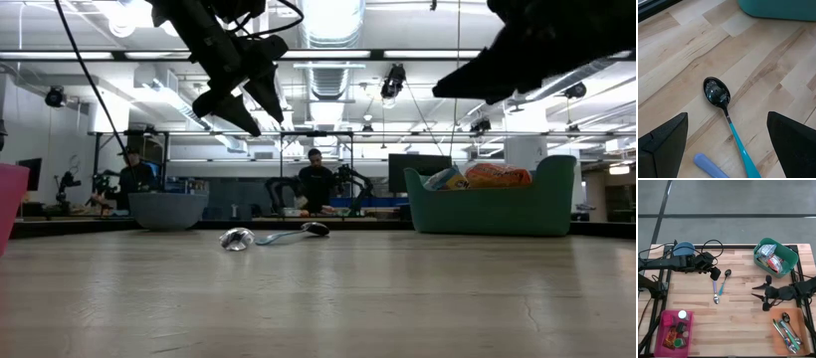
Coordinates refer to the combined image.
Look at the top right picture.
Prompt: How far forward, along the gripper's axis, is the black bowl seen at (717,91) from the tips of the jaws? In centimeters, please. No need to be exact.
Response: Approx. 16 cm.

